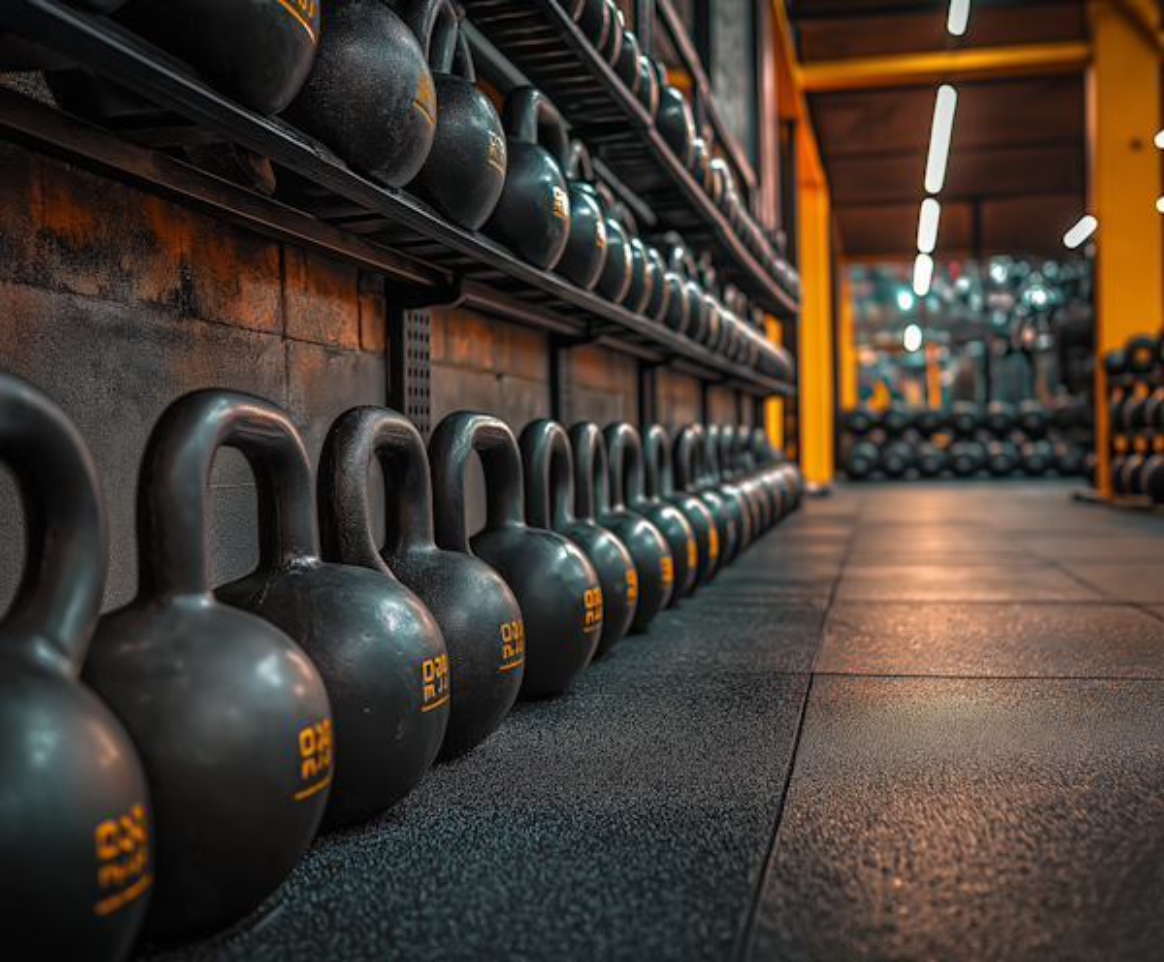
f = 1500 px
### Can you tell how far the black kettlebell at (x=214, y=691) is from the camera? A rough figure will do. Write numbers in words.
Seventy-seven centimetres

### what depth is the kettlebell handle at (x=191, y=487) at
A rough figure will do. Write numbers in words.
Seventy-eight centimetres

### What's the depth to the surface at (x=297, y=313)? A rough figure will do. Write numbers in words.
Ninety-eight centimetres

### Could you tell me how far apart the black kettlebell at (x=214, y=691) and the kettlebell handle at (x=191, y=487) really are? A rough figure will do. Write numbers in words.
Eleven centimetres

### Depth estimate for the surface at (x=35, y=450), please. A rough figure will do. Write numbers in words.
Seventy-six centimetres

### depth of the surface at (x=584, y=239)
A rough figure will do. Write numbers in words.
One hundred five centimetres

